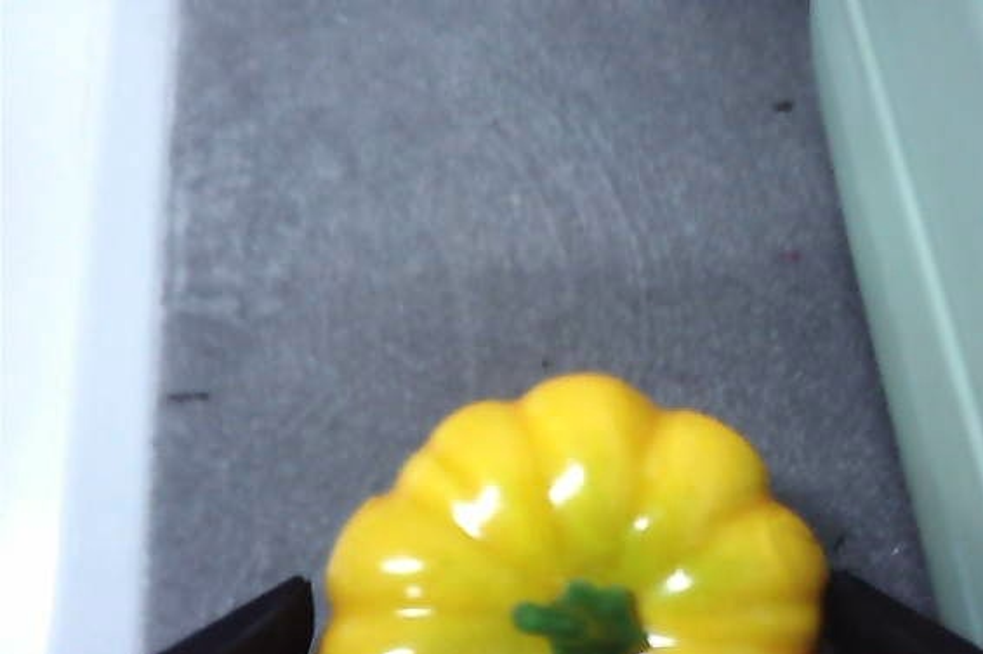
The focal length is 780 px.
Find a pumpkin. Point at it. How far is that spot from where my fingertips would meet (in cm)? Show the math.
Where the fingertips would meet: at (575, 601), depth ≈ 12.3 cm
Pumpkin: at (573, 608), depth ≈ 10.4 cm
Ahead = object depth - fingertip depth = 10.4 - 12.3 = -1.9 cm
Right of the fingertips ≈ 0.0 cm
Down from the fingertips ≈ -0.4 cm
Total distance = √(ahead² + right² + down²) = √((-1.9)² + 0.0² + (-0.4)²) = 1.9 cm
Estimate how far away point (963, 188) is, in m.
0.108
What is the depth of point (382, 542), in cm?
10.9
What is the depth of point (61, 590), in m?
0.158
